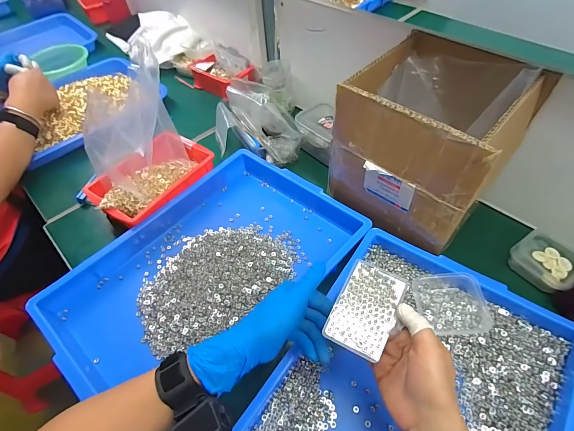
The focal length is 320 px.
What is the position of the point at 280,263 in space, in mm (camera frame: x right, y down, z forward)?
(-10, 76, 493)

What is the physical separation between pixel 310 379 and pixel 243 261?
197 mm

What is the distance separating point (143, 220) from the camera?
0.51 m

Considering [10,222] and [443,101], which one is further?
[10,222]

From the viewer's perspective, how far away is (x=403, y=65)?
1.602 feet

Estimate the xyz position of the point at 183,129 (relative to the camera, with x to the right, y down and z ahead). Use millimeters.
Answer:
(-234, -190, 735)

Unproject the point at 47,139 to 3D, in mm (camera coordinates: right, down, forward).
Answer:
(-531, -166, 712)

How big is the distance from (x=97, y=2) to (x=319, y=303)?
1292mm

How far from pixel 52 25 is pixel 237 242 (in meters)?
1.16

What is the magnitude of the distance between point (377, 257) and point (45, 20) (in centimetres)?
136.5

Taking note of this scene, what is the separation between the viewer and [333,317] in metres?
0.33

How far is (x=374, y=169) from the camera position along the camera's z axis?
45.0 centimetres

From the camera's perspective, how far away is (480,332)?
0.41 meters

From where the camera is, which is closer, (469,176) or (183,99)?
(469,176)

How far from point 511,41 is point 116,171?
127.6cm

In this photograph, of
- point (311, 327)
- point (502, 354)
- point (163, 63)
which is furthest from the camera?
point (163, 63)

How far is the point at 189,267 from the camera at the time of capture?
493mm

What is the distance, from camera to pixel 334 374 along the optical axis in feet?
1.29

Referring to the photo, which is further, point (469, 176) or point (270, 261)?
point (270, 261)

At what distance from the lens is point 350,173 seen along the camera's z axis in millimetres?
494

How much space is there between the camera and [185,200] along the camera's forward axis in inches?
22.49

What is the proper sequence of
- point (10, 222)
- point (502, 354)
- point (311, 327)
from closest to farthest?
point (311, 327) < point (502, 354) < point (10, 222)

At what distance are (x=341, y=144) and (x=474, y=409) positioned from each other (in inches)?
14.63
